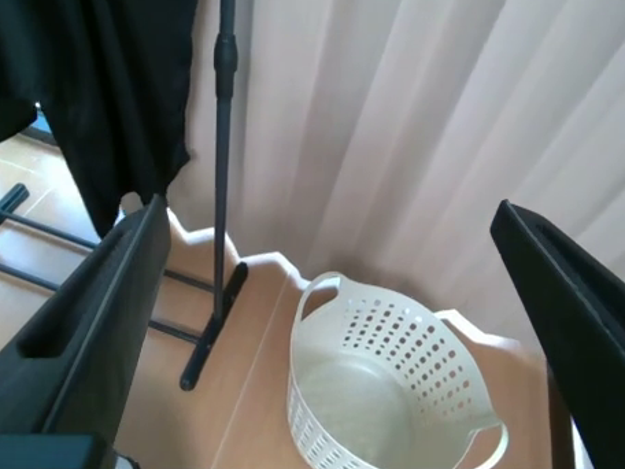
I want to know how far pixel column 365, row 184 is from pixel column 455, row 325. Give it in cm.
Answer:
59.7cm.
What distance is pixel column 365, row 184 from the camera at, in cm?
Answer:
103.3cm.
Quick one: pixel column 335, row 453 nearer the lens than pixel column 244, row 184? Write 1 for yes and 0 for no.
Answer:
1
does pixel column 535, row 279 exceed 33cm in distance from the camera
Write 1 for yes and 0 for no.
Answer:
0
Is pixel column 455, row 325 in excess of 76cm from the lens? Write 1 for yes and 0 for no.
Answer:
1
